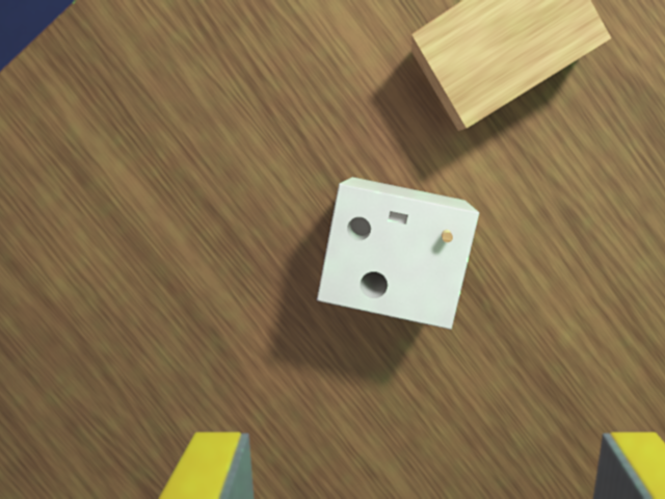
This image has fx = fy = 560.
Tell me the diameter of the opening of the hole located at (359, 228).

1 centimetre

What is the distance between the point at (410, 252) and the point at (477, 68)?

9 centimetres

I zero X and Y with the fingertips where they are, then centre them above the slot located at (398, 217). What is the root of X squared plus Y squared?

3 centimetres

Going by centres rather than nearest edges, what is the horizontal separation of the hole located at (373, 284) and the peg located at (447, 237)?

4 centimetres

